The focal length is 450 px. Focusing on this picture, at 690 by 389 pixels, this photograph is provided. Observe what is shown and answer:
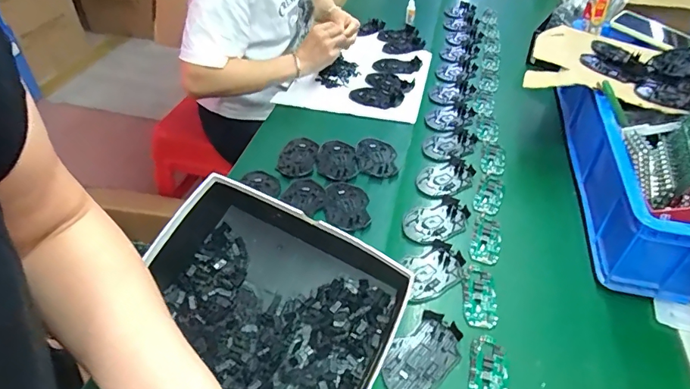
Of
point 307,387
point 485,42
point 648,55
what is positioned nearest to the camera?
point 307,387

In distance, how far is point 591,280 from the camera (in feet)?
2.11

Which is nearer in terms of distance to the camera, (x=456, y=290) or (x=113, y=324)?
(x=113, y=324)

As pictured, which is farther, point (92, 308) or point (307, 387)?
point (307, 387)

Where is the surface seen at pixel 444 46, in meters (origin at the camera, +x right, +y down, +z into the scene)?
(0.268, -0.397, 1.195)

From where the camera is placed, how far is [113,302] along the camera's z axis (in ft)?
1.12

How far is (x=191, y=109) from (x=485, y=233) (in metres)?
0.82

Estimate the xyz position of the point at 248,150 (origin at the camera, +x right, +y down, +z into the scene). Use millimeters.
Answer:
(-175, -80, 834)

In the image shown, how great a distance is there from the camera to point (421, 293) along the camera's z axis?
0.62 m

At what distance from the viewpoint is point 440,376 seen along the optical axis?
1.729 feet

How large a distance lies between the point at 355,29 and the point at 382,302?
704mm

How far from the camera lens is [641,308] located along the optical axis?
23.24 inches

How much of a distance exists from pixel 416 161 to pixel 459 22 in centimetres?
64.9

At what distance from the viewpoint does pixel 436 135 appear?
2.915 feet

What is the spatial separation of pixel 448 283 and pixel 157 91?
93.02 inches

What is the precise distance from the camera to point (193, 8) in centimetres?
83.1

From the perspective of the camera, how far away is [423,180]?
0.79 meters

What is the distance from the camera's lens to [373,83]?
1.01 metres

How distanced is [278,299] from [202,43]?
0.54 metres

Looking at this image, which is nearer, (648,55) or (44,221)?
(44,221)

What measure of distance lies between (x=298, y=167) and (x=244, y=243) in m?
0.28

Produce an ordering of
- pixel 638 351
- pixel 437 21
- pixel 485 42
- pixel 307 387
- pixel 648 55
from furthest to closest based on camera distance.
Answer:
pixel 437 21 > pixel 485 42 > pixel 648 55 > pixel 638 351 > pixel 307 387

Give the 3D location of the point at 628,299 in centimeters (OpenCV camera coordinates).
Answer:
(39.5, 14.7, 60.5)
